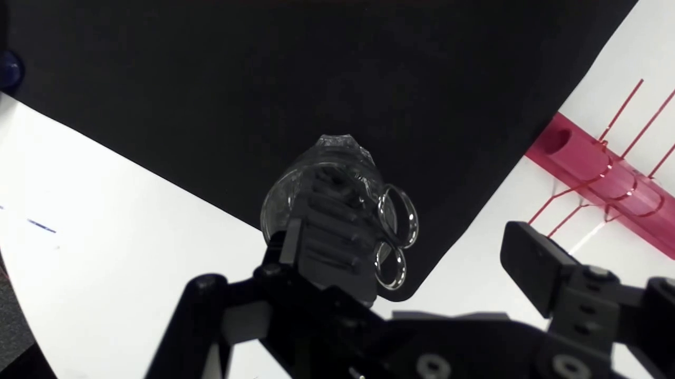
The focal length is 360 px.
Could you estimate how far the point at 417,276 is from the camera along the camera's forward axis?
356 mm

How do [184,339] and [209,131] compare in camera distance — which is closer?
[184,339]

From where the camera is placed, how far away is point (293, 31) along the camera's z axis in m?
0.292

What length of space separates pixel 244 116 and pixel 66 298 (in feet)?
0.881

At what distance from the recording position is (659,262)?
352 millimetres

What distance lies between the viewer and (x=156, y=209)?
0.339 meters

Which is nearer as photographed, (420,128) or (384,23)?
(384,23)

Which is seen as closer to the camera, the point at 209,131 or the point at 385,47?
the point at 385,47

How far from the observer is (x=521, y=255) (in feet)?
0.481

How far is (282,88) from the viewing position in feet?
1.001

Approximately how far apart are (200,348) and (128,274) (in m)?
0.331

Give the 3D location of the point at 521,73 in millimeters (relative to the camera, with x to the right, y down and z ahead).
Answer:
(158, -96, 301)

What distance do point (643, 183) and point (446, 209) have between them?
0.529 feet

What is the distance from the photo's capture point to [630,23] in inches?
11.42

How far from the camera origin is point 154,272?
1.177ft

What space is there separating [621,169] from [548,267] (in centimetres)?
24.3

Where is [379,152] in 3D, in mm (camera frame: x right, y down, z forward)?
(42, -33, 320)

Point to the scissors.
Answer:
(399, 246)
